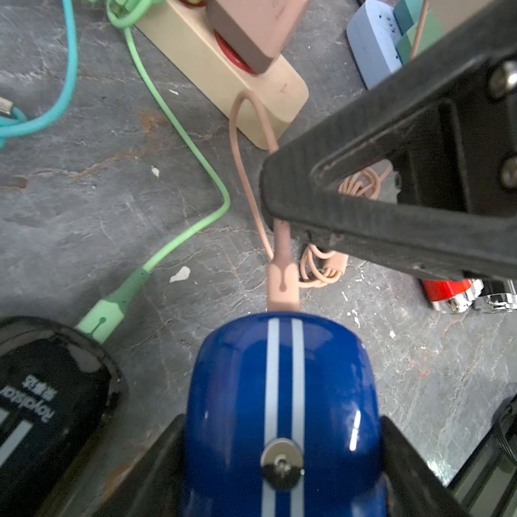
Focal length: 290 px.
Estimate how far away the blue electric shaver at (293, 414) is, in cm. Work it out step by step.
Actual size ~ 5.1 cm
Endpoints: (187, 414), (379, 414)
Size in pixels = 379 - 187 = 192 px
Distance = focal length * actual size / size in pixels = 290 * 5.1 / 192 = 7.7 cm
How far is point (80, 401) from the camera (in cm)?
9.4
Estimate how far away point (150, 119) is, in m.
0.161
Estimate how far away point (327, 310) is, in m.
0.198
